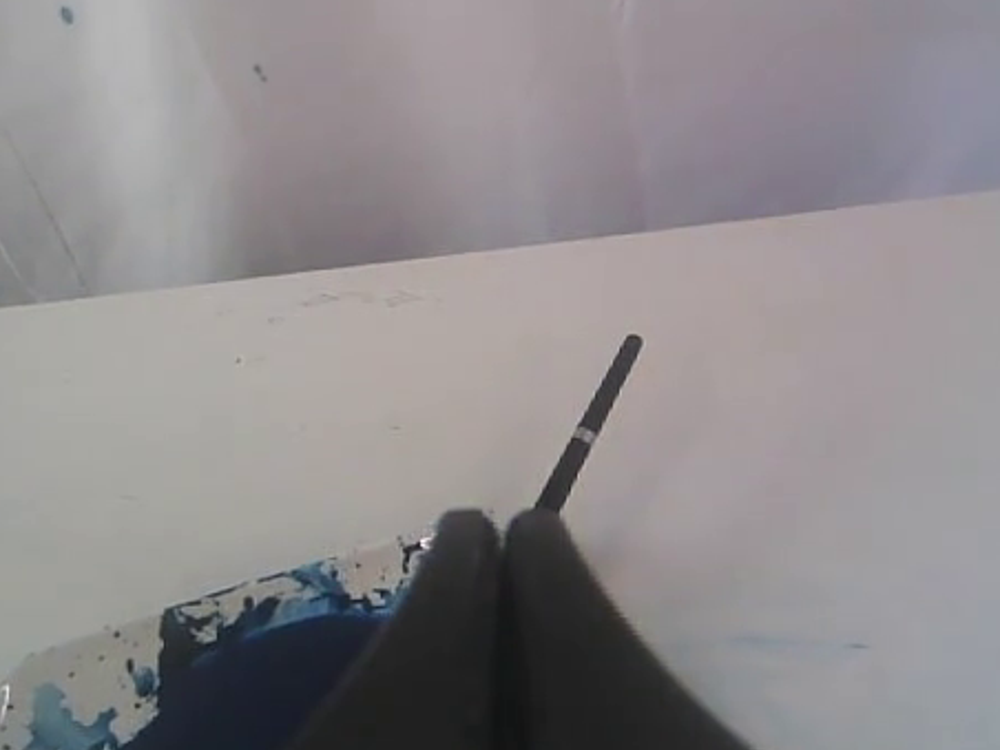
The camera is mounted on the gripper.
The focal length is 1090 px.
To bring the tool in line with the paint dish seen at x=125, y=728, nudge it left.
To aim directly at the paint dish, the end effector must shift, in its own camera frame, down.
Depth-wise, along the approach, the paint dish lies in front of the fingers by twenty-five centimetres.
